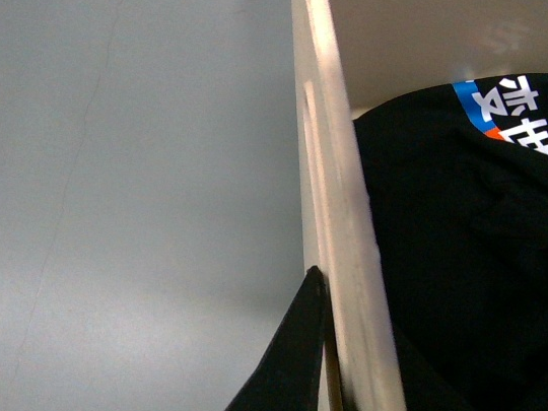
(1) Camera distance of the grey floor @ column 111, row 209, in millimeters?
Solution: Approx. 352 millimeters.
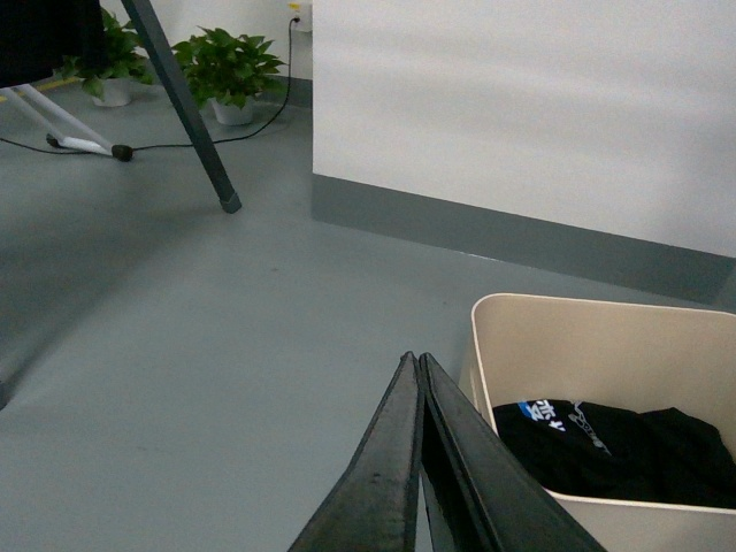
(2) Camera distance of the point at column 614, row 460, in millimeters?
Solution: Approx. 565 millimeters.
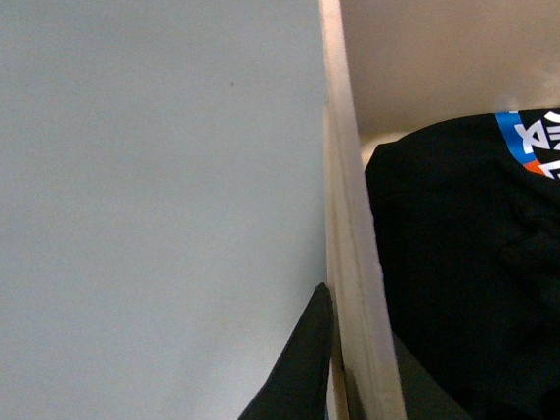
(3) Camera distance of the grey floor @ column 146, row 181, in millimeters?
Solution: Approx. 362 millimeters.
